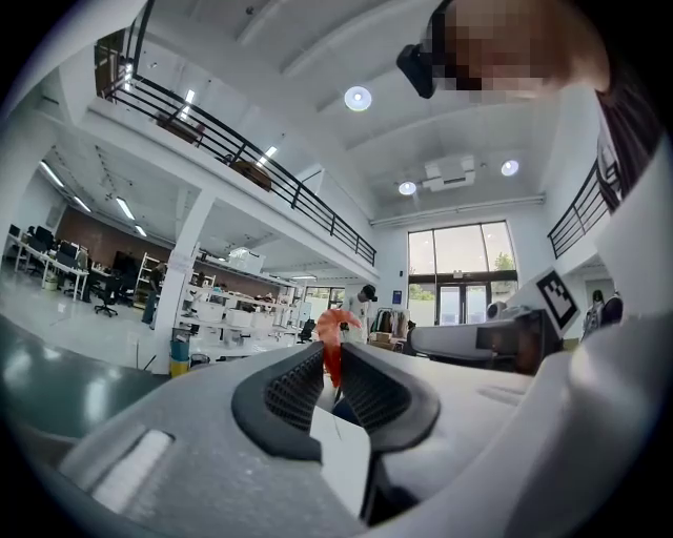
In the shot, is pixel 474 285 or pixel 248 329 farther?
pixel 474 285

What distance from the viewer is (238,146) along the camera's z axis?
207.6cm

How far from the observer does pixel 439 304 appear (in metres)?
4.495

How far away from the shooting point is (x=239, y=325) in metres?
1.994

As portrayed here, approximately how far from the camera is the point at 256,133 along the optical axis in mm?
3771

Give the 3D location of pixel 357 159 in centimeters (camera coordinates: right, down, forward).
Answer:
(73.0, -343.1, 447.8)

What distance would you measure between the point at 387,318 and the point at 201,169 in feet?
17.945

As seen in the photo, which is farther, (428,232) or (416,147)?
(428,232)

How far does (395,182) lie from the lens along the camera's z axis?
16.705 feet

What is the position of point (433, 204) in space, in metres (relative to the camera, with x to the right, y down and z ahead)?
(3.610, -2.257, 4.994)

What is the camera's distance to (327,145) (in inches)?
152.24

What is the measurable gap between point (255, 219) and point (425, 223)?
567.5 cm

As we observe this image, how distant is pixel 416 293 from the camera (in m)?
5.001

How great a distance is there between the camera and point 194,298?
11.827 ft

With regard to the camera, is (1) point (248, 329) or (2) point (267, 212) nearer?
(1) point (248, 329)

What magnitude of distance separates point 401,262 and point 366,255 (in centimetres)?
127.7

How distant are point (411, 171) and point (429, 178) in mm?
697
